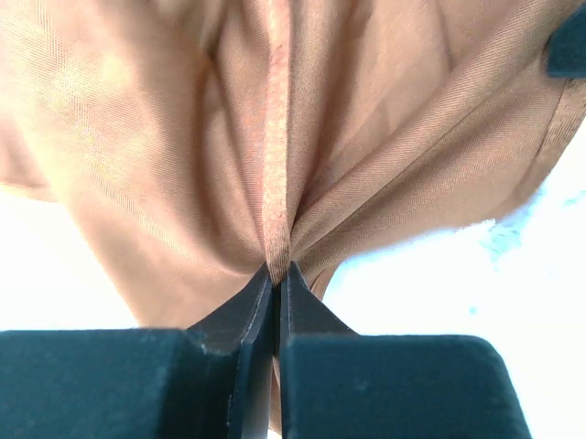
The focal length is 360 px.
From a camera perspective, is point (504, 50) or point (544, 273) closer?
point (504, 50)

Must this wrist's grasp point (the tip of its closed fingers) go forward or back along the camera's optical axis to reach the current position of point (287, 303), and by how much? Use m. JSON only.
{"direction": "back", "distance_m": 0.051}

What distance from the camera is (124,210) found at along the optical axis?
0.546 feet

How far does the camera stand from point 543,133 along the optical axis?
0.504 feet

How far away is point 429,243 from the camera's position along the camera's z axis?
0.566 ft

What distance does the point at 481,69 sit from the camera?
13.6 centimetres

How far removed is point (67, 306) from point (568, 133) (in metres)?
0.272

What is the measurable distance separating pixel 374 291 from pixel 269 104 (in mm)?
102

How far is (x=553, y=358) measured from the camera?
170 mm

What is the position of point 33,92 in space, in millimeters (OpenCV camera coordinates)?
(-123, -61, 166)

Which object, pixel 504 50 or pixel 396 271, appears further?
pixel 396 271

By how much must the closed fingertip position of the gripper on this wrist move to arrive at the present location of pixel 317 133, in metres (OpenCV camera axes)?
(0.016, -0.057, 0.003)

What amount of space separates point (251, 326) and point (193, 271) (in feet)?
0.323

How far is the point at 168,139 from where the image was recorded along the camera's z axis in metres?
0.157

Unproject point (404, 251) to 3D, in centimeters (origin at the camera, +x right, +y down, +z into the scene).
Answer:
(5.3, 1.3, 17.5)

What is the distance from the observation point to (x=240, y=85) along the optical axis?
165 mm

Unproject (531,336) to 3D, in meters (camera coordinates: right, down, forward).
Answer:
(0.114, 0.054, 0.171)

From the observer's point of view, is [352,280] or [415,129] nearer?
[415,129]

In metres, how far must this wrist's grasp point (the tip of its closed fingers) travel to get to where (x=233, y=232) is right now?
0.033

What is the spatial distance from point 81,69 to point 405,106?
145 millimetres

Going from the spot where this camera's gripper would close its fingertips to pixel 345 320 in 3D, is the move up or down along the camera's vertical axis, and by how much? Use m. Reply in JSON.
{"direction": "down", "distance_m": 0.031}

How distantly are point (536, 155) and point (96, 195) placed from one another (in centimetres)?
20.1

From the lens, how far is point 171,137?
0.157m

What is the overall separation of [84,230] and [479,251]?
0.191 m

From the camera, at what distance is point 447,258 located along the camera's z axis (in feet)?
0.565
